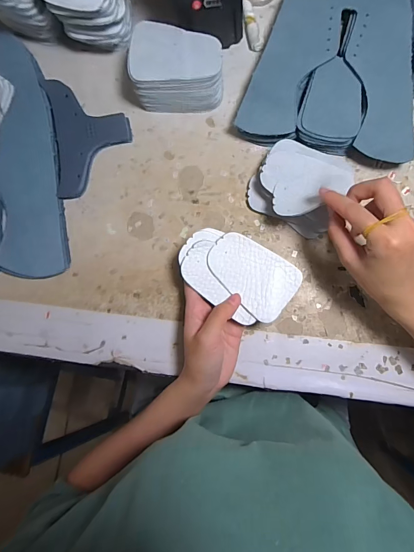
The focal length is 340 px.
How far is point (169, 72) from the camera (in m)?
0.34
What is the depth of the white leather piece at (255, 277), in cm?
33.9
